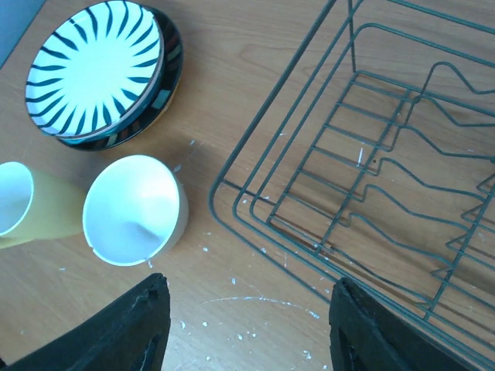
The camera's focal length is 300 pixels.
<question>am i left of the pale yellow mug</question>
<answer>no</answer>
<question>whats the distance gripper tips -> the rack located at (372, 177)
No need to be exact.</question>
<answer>26 centimeters</answer>
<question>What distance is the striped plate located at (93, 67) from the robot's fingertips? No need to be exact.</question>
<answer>41 centimeters</answer>
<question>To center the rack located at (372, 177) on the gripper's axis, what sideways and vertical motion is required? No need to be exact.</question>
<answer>right: 13 centimeters, down: 7 centimeters</answer>
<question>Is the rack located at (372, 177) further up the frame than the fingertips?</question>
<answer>yes</answer>
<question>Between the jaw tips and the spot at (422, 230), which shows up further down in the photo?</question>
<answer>the jaw tips</answer>
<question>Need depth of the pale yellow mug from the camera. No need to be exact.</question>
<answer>31 centimeters</answer>
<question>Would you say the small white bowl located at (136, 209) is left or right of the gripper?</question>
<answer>left</answer>
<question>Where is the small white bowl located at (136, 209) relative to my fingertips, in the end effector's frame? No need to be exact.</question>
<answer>left: 14 centimeters, down: 13 centimeters, forward: 24 centimeters</answer>
